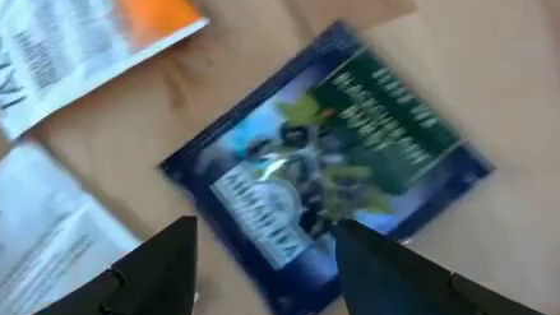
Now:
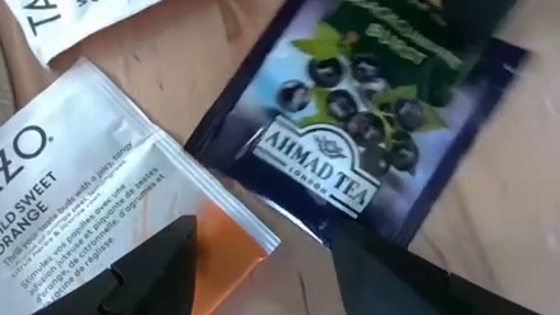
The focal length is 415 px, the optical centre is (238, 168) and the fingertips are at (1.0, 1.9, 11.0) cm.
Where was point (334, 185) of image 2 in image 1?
[271, 233]
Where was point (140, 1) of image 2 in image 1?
[94, 81]
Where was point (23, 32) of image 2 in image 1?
out of view
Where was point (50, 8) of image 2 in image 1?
[16, 91]
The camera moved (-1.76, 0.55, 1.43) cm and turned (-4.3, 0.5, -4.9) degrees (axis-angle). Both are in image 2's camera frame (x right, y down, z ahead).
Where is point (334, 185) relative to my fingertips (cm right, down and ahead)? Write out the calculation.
Same point in image 1: (271, 233)
Lens distortion: small
Corrected for the turn = (271, 233) rotated by (4.3, -0.5, 4.9) degrees = (263, 204)
Parallax in x = 263 - 334 = -71 px
Pixels from centre = 263 - 238 = 25 px
Depth = (focal length * move right - pixels from centre * move ahead) / parallax = (415 * (-1.76) - 25 * 1.43) / (-71) = (-730.4 - 35.75) / (-71) = -766.15 / (-71) = 10.8 cm
Right of the camera = (x - centre x) * depth / focal length = (334 - 238) * 10.8 / 415 = 2.5 cm
Down from the camera = (y - centre y) * depth / focal length = (185 - 168) * 10.8 / 415 = 0.4 cm
From the fingertips = (right, down, depth) - fingertips = (2.5, 0.4, 10.8) - (1.0, 1.9, 11.0) = (1.5, -1.5, -0.2) cm
Would the fingertips close on that exact spot? maybe
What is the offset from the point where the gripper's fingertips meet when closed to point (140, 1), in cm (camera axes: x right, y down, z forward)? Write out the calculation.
Same point in image 1: (94, 81)
Lens distortion: small
Corrected for the turn = (94, 81) rotated by (4.3, -0.5, 4.9) degrees = (97, 35)
Parallax in x = 97 - 140 = -43 px
Pixels from centre = 97 - 238 = -141 px
Depth = (focal length * move right - pixels from centre * move ahead) / parallax = (415 * (-1.76) - (-141) * 1.43) / (-43) = (-730.4 - (-201.63)) / (-43) = -528.77 / (-43) = 12.3 cm
Right of the camera = (x - centre x) * depth / focal length = (140 - 238) * 12.3 / 415 = -2.9 cm
Down from the camera = (y - centre y) * depth / focal length = (1 - 168) * 12.3 / 415 = -4.9 cm
From the fingertips = (right, down, depth) - fingertips = (-2.9, -4.9, 12.3) - (1.0, 1.9, 11.0) = (-3.9, -6.8, 1.3) cm
Would the fingertips close on that exact spot? no
